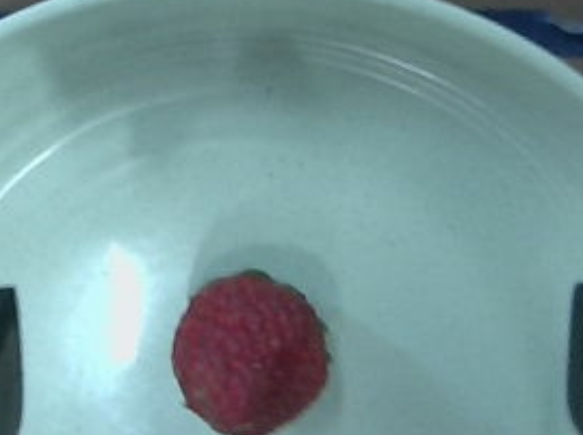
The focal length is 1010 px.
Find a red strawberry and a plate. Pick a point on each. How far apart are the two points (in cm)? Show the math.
Red strawberry: pixel (250, 358), depth ~ 19.8 cm
Plate: pixel (144, 139), depth ~ 19.9 cm
Gap across the image ~ 4.7 cm
Depth gap = 19.9 - 19.8 = 0.1 cm
Distance = sqrt(gap across the image**2 + depth gap**2) = sqrt(4.7**2 + 0.1**2) = 4.7 cm
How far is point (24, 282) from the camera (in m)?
0.21
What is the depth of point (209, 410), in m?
0.20
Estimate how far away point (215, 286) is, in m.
0.21
